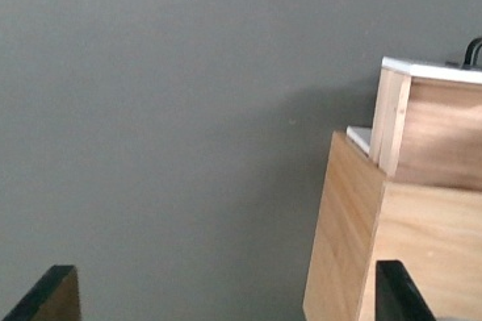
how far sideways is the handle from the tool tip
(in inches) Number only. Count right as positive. 8.8
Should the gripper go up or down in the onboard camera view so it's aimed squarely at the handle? up
